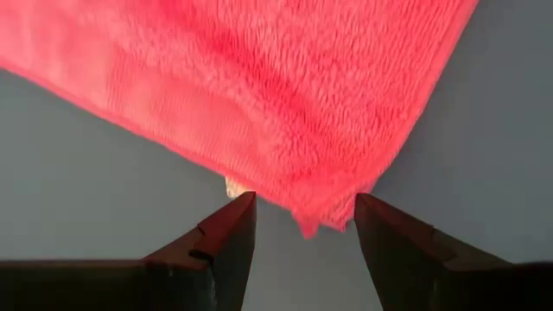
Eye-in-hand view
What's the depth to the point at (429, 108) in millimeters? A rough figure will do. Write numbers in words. One hundred nineteen millimetres
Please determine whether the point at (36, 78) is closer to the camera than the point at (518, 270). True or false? False
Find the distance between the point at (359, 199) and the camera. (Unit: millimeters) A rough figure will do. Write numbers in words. One hundred two millimetres
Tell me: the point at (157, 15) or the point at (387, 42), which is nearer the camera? The point at (387, 42)
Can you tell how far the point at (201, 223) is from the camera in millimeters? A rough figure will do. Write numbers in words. Seventy-eight millimetres
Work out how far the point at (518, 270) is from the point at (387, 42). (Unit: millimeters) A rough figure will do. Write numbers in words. Eighty-nine millimetres
